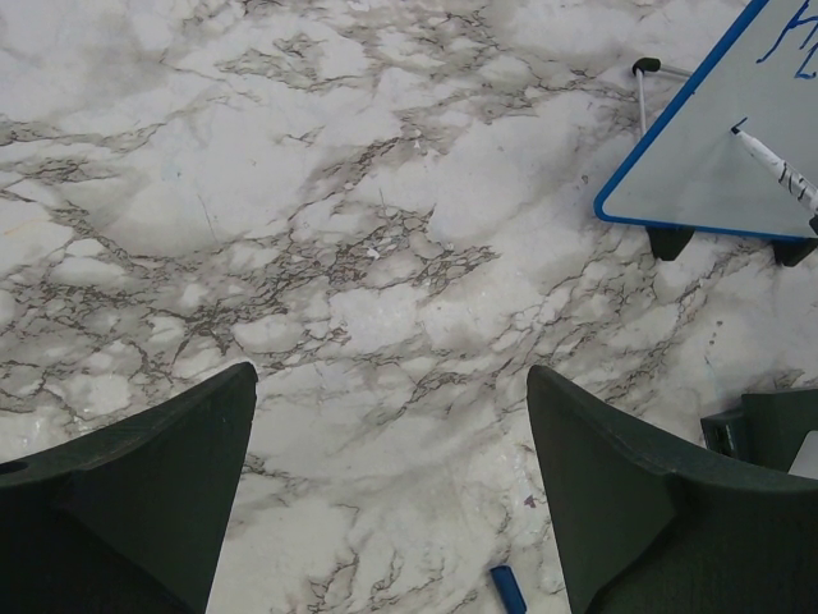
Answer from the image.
Turning the image 90 degrees counterclockwise, in which half would the whiteboard @ x=688, y=175 land, bottom or top?
a. top
b. bottom

a.

To centre the white marker @ x=794, y=182 in view, should the wrist camera pan left or right?
a. right
b. left

a.

Shifting the gripper to the camera's right: is that moving closer to the white marker @ x=794, y=182?
a. yes
b. no

a.

